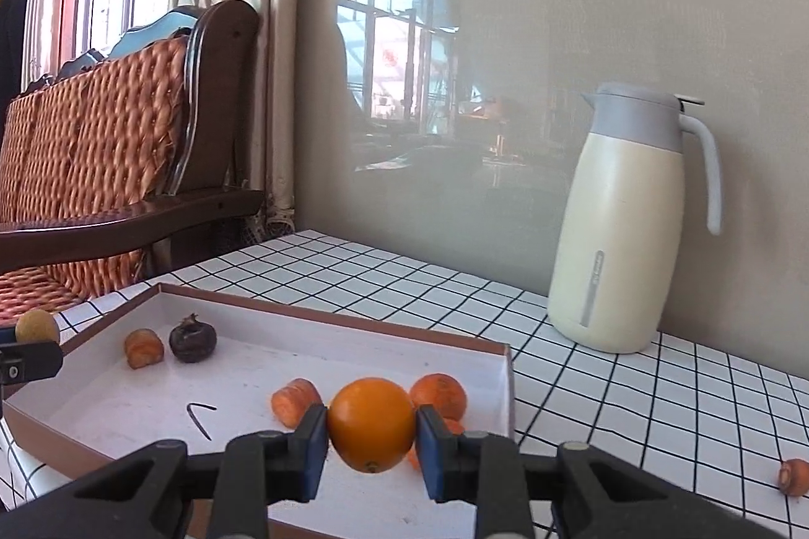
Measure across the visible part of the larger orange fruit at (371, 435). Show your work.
Actual span ≈ 2.9 cm
Edge pixels: (371, 377), (371, 472)
Apparent span = 472 − 377 = 95 px
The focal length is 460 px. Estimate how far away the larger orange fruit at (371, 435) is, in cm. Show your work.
Depth = focal length × actual span / apparent span = 460 × 2.9 / 95 = 14.0 cm
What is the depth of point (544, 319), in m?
0.511
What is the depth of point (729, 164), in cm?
41.0
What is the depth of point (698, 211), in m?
0.450
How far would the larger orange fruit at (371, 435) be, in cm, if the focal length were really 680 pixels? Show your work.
Depth = focal length × actual span / apparent span = 680 × 2.9 / 95 = 20.8 cm
